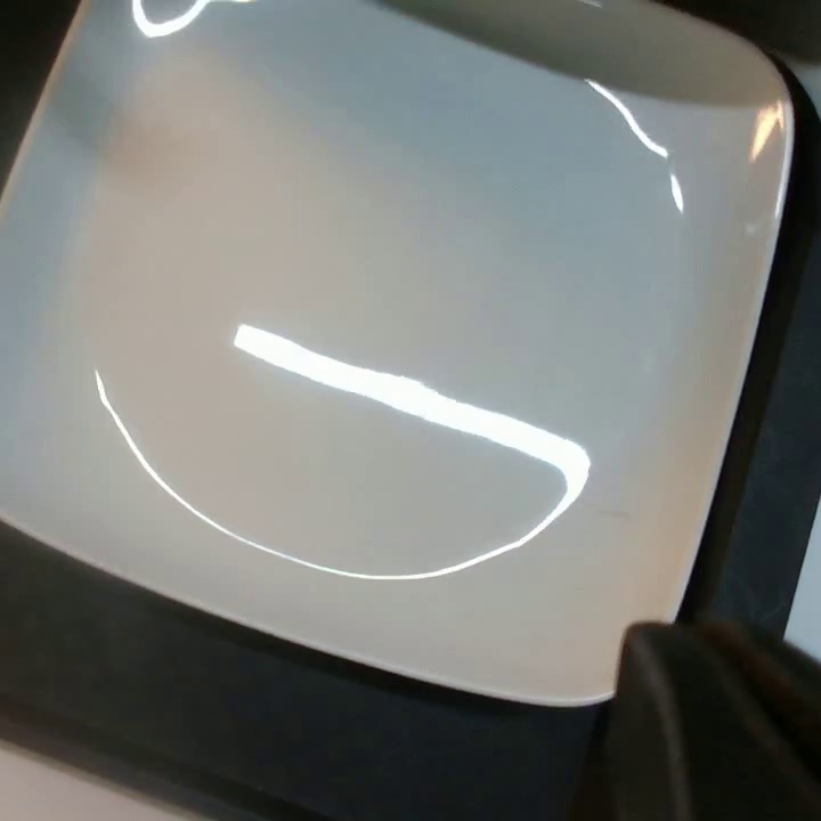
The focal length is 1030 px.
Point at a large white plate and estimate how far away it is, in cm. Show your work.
Pixel: (355, 340)
Edges: (4, 196), (736, 396)
Apparent span = √((736 − 4)² + (396 − 196)²) = 759 px
Real span ≈ 24.9 cm
Depth = focal length × real span ÷ apparent span = 1030 × 24.9 ÷ 759 = 33.8 cm
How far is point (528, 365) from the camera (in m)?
0.35
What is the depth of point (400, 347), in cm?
34.5
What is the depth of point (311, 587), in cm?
32.8
